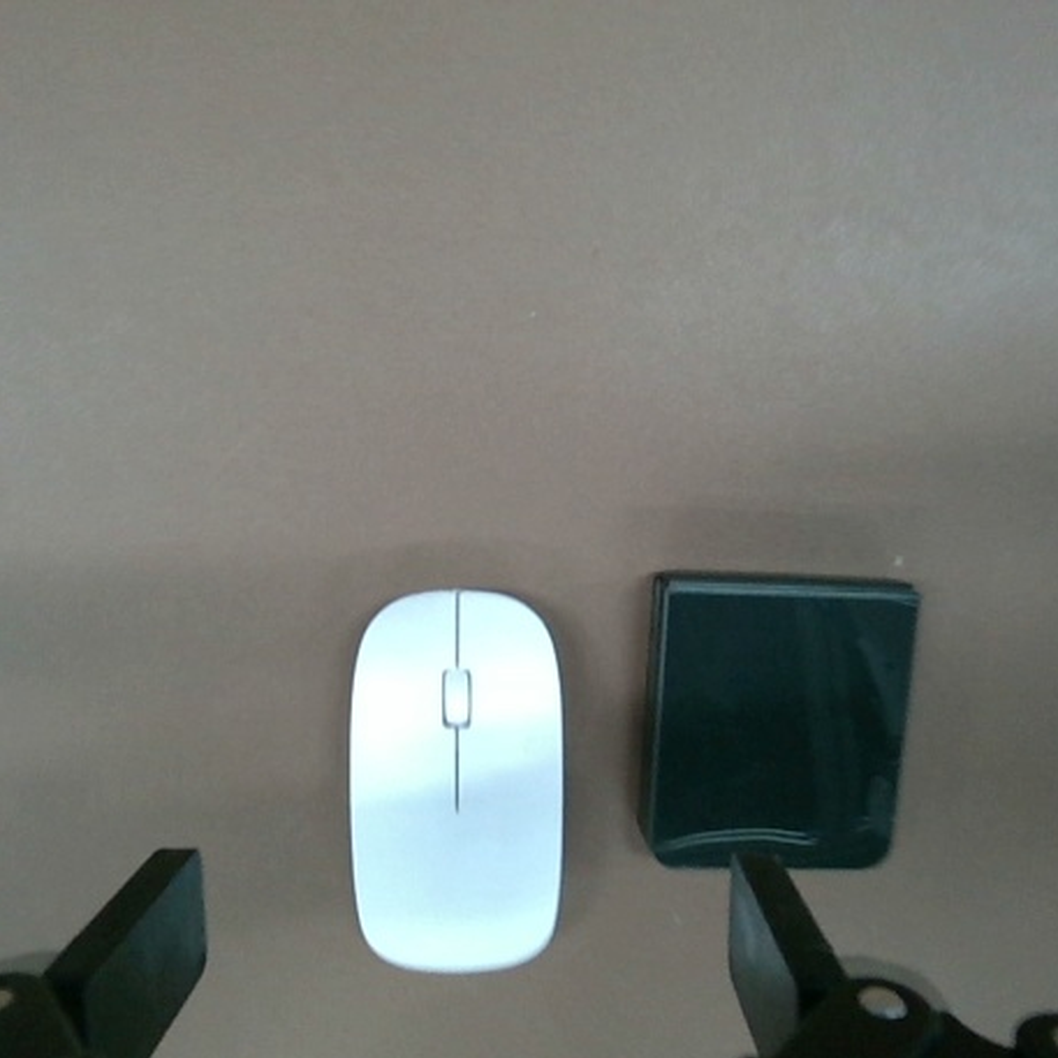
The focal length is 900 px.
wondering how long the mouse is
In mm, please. Roughly 109 millimeters at its longest.
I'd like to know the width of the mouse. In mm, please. Maybe 55 millimeters.
